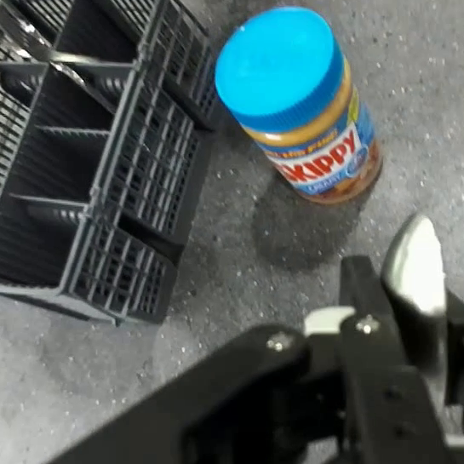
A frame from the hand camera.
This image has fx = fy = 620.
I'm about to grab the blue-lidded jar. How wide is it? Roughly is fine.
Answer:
Roughly 64 mm
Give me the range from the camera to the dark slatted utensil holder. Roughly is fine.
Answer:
Roughly 420 mm
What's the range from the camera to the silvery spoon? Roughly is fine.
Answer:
Roughly 155 mm
